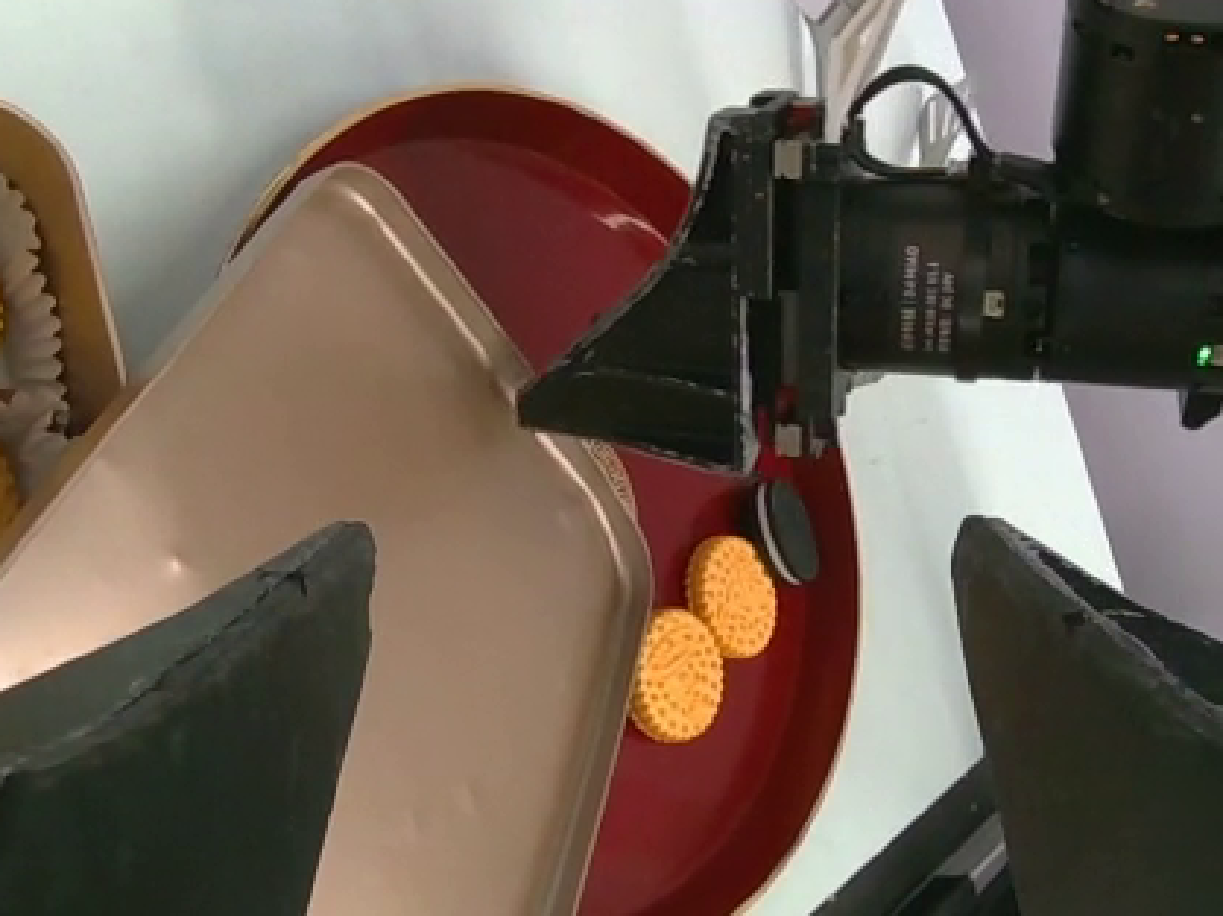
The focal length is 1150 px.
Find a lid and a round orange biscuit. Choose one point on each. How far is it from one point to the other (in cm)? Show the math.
Lid: pixel (343, 384), depth ≈ 30.8 cm
Round orange biscuit: pixel (680, 665), depth ≈ 41.8 cm
Offset across the image ≈ 13.6 cm
Depth offset = 41.8 - 30.8 = 11.0 cm
Total distance = √(offset across the image² + depth offset²) = √(13.6² + 11.0²) = 17.5 cm
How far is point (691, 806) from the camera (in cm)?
42.0
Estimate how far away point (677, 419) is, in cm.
34.2
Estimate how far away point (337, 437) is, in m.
0.300
